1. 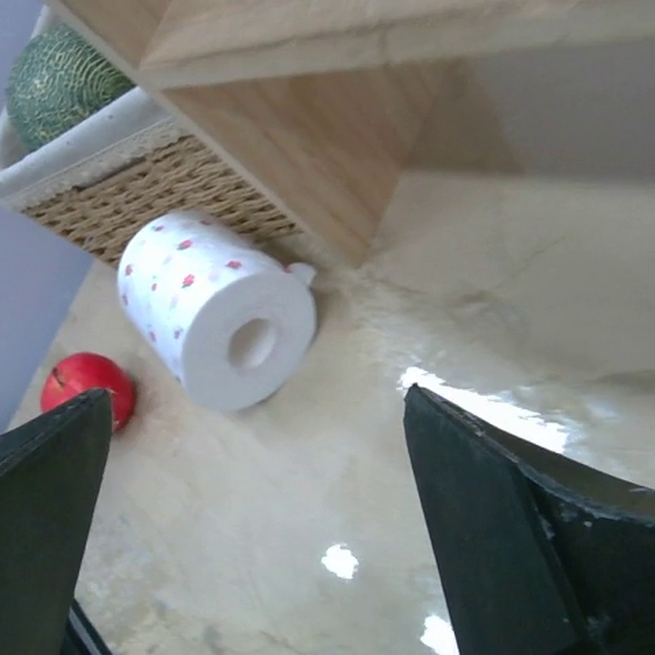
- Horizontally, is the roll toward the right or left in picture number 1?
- Left.
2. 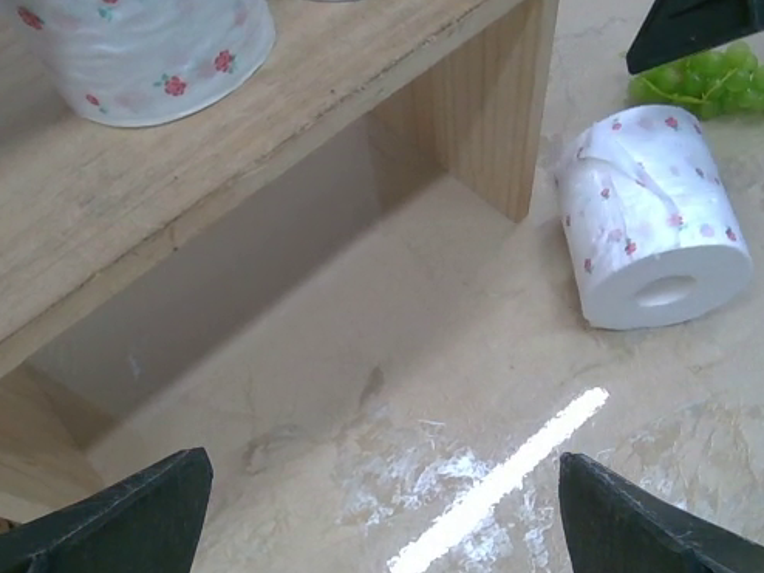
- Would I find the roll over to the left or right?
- Right.
